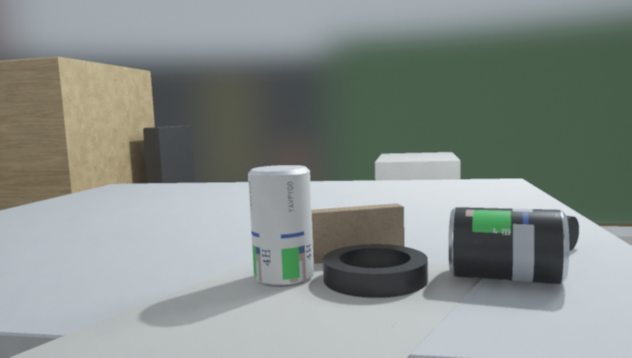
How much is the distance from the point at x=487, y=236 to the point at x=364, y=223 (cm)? 16 cm
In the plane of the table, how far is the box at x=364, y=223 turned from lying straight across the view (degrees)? 11 degrees
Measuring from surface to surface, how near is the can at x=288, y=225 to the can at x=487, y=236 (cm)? 14 cm
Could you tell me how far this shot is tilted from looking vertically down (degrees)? 83 degrees
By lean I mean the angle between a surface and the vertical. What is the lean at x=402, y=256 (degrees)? 0 degrees
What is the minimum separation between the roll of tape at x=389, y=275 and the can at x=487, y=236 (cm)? 2 cm
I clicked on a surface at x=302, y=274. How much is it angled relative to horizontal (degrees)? 90 degrees
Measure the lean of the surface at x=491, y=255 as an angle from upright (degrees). 4 degrees
